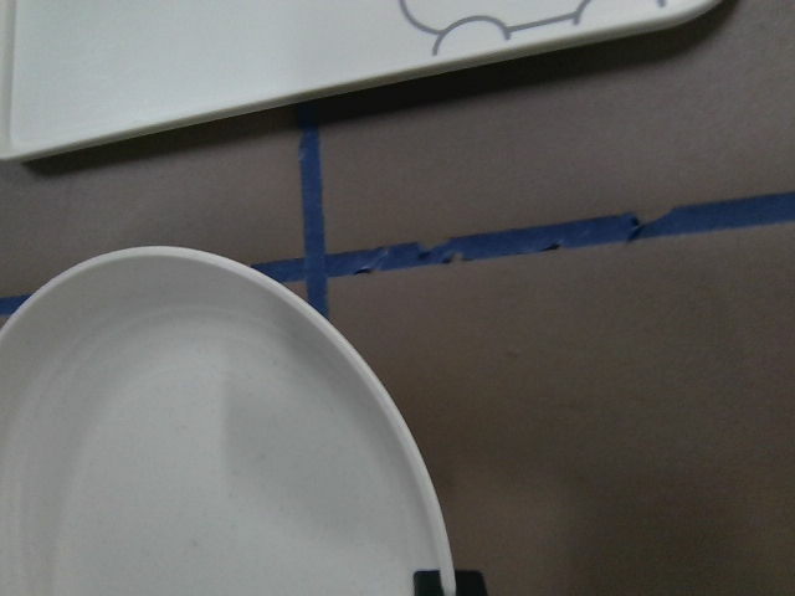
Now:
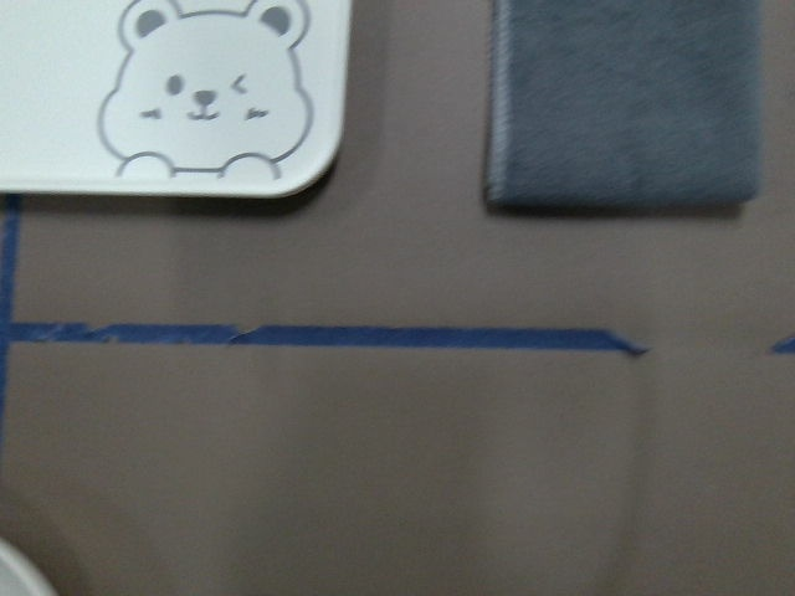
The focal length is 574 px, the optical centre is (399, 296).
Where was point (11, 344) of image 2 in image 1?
[329, 280]
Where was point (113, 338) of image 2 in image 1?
[457, 255]
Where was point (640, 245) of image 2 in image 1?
out of view
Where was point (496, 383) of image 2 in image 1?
out of view
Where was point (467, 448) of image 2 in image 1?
out of view
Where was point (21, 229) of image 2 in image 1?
[321, 145]
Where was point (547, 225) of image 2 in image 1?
out of view
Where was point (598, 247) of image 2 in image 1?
out of view
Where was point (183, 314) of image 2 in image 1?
[549, 211]
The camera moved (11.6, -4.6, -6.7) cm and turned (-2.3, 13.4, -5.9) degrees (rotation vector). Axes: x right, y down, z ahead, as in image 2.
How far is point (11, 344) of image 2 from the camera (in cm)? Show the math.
Same point in image 1: (329, 280)
Lens distortion: small
Without the rotation = (329, 280) rotated by (2.3, -13.4, 5.9) degrees = (189, 240)
Disparity in x = 189 - 11 = 178 px
Pixels from centre = 189 - 399 = -210 px
Depth = (focal length × move right - pixels from centre × move ahead) / disparity = (574 × 11.6 - (-210) × (-6.7)) / 178 = (6658.4 - 1407) / 178 = 5251.4 / 178 = 29.5 cm
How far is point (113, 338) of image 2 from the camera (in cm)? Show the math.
Same point in image 1: (457, 255)
Lens distortion: small
Without the rotation = (457, 255) rotated by (2.3, -13.4, 5.9) degrees = (327, 231)
Disparity in x = 327 - 113 = 214 px
Pixels from centre = 327 - 399 = -72 px
Depth = (focal length × move right - pixels from centre × move ahead) / disparity = (574 × 11.6 - (-72) × (-6.7)) / 214 = (6658.4 - 482.4) / 214 = 6176 / 214 = 28.9 cm
